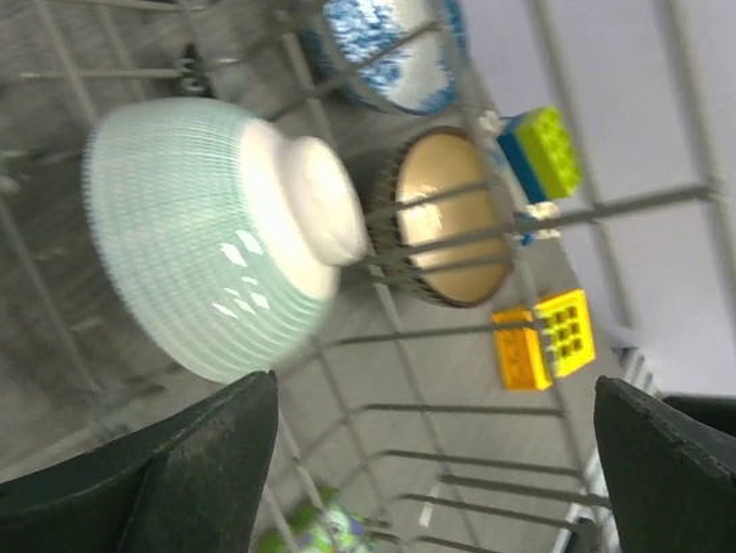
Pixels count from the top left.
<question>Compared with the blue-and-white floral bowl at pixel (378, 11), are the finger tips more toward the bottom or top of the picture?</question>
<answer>Bottom</answer>
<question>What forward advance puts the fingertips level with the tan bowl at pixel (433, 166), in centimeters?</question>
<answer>22.1 cm</answer>
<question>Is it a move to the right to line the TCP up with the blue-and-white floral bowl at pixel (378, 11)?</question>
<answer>No</answer>
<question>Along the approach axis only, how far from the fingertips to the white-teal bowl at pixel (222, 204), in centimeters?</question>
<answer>6.1 cm</answer>
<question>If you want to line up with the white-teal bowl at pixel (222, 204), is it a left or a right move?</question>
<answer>Left</answer>
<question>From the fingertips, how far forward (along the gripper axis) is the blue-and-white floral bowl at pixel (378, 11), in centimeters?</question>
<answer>30.8 cm</answer>
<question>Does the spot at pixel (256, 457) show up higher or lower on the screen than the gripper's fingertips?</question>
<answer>Lower</answer>
